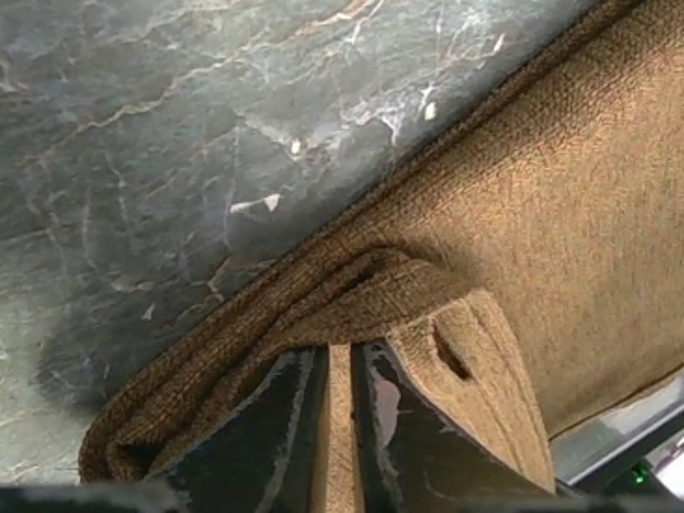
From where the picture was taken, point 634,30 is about 14 centimetres away.
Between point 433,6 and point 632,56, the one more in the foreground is point 433,6.
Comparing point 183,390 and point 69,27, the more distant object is point 183,390.
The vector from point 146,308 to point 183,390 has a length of 2 centimetres.
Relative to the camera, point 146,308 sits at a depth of 12 centimetres.
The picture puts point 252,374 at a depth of 13 centimetres.
